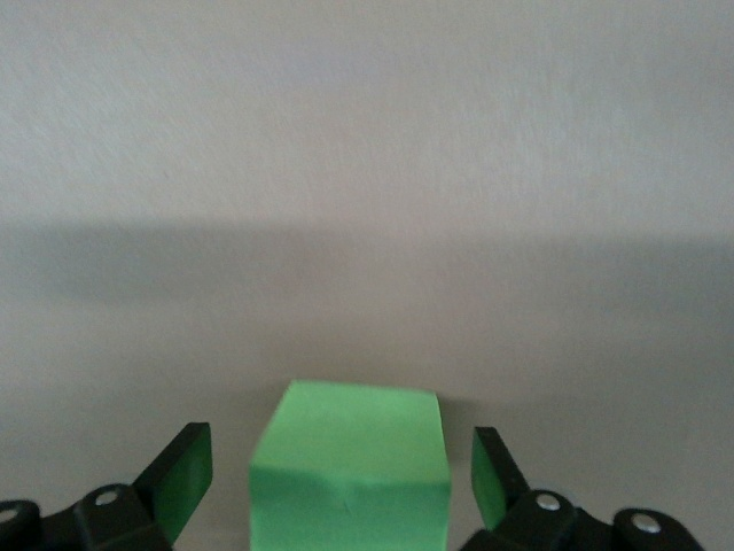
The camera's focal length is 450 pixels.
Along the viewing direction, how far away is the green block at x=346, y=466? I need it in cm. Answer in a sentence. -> Its depth is about 12.8 cm.
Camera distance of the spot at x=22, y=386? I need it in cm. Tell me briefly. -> Depth: 18.5 cm.
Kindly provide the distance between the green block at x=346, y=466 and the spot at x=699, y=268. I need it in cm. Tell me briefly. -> About 15.3 cm, straight-line.
